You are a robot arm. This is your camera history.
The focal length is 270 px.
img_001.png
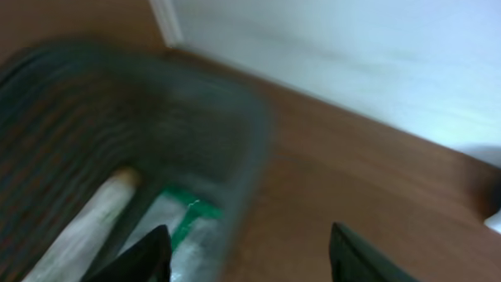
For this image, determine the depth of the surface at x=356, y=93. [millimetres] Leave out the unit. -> 579
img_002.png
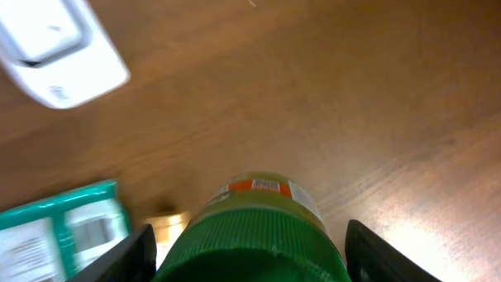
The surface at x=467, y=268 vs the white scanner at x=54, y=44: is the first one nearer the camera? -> No.
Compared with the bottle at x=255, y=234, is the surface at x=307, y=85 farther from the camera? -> Yes.
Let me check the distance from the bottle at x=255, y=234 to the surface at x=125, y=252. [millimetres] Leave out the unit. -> 39
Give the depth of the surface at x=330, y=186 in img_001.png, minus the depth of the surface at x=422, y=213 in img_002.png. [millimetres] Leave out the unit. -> 129
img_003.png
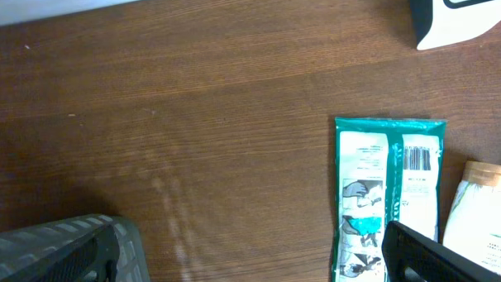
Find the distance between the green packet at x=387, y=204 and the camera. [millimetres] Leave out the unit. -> 343
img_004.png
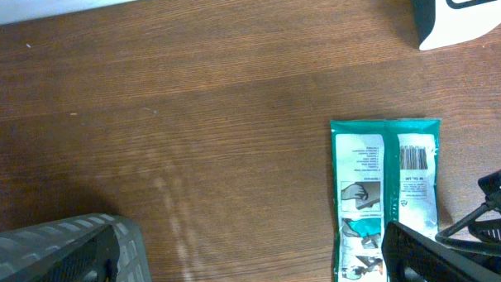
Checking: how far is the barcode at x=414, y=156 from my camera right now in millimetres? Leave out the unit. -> 344
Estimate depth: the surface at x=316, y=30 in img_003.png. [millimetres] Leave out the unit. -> 379
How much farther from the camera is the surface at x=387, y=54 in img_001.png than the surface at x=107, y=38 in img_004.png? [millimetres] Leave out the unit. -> 73
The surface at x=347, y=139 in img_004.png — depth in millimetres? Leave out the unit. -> 354
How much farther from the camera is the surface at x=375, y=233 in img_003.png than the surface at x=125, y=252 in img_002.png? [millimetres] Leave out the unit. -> 262
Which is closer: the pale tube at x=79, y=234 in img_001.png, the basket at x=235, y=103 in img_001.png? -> basket
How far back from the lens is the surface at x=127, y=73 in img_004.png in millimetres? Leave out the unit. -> 398
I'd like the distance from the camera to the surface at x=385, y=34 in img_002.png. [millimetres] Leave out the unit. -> 427
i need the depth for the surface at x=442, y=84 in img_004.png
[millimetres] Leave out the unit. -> 361
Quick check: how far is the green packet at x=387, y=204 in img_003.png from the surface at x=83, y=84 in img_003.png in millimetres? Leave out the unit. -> 461
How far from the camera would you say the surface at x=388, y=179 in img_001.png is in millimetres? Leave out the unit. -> 525
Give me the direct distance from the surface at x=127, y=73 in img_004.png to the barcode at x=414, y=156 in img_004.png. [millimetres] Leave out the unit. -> 415
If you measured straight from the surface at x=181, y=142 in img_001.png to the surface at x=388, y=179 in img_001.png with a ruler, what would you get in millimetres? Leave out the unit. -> 402
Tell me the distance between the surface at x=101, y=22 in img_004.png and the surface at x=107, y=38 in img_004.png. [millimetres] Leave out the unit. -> 28
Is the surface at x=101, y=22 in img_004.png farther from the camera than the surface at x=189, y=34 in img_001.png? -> No.
